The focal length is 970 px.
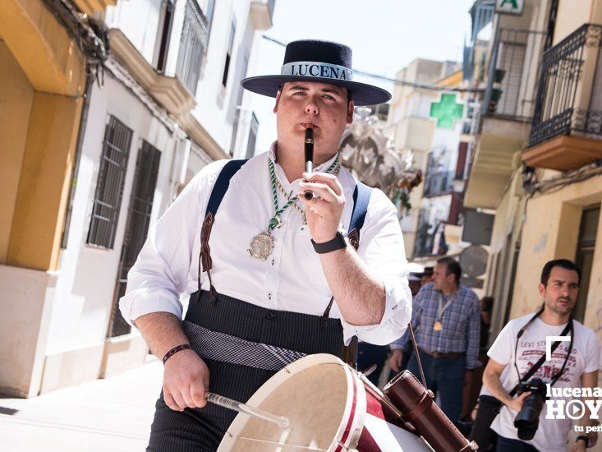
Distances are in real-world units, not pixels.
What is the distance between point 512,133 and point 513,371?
1075 centimetres

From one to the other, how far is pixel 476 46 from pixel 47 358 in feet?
98.2

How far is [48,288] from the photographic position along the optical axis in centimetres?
884

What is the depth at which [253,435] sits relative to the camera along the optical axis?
7.93ft

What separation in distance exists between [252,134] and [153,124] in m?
12.5

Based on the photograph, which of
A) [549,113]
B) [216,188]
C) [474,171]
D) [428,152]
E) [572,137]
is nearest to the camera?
[216,188]

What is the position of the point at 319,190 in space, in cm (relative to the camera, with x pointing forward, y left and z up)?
(230, -4, 8)

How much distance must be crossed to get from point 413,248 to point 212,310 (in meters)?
52.1

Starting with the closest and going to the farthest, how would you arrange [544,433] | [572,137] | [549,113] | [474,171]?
[544,433] < [572,137] < [549,113] < [474,171]

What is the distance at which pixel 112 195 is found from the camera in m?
11.2

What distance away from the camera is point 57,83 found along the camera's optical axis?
869 centimetres

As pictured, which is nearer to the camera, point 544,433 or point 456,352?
point 544,433

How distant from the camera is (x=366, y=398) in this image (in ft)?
7.38

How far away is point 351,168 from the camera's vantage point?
12.7 m

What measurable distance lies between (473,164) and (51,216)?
11.8m

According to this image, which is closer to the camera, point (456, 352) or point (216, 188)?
point (216, 188)

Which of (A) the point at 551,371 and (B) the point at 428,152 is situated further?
(B) the point at 428,152

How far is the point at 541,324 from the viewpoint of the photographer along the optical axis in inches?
234

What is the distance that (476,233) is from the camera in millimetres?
21250

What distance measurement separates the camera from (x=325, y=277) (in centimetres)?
255

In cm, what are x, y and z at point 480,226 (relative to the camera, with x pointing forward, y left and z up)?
(2147, -397, -1)

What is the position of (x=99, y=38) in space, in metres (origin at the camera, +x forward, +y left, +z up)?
(9.39, 1.95, 1.82)

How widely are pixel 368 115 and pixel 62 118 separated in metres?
5.11
